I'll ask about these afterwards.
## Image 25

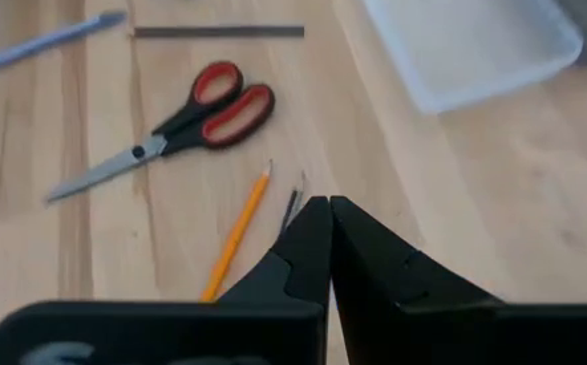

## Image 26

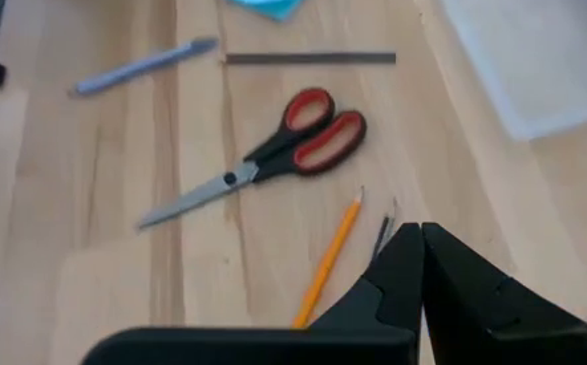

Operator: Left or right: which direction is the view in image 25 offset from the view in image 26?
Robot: right
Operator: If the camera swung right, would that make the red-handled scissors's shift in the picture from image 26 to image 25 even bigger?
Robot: yes
